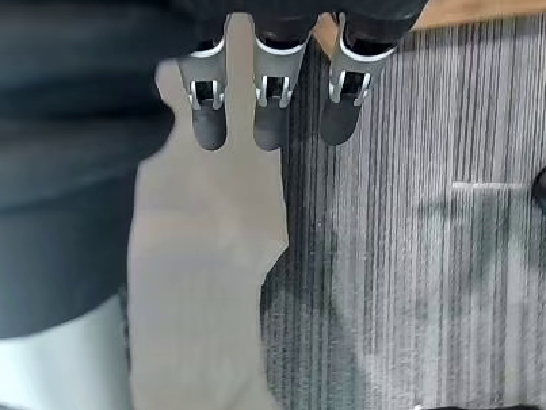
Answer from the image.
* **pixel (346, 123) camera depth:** 17.0cm.
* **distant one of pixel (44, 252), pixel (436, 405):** Pixel (436, 405).
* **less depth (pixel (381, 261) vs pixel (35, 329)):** Pixel (35, 329).
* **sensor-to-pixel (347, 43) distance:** 12.3cm.
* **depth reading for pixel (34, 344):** 6.0cm.
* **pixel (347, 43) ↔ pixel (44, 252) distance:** 10.1cm.
